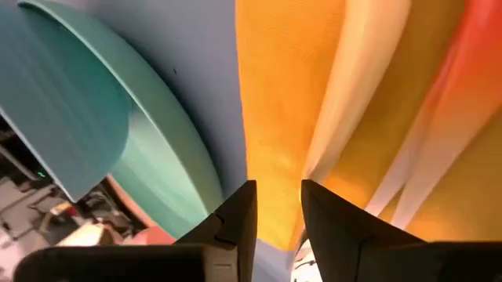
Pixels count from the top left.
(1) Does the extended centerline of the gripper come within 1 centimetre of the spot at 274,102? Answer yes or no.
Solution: No.
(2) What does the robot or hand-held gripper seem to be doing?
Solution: Possibly reaching toward items on a surface
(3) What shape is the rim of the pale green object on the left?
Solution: Curved, like an arc
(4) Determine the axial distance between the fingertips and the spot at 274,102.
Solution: 1.9 centimetres in the pointing direction.
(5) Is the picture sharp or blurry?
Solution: The picture is blurry, with soft edges on most things in view.
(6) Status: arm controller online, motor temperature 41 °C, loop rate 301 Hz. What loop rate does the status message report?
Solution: The reported loop rate is 301 Hz.
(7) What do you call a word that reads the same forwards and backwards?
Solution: A word that reads the same both ways is called a palindrome.
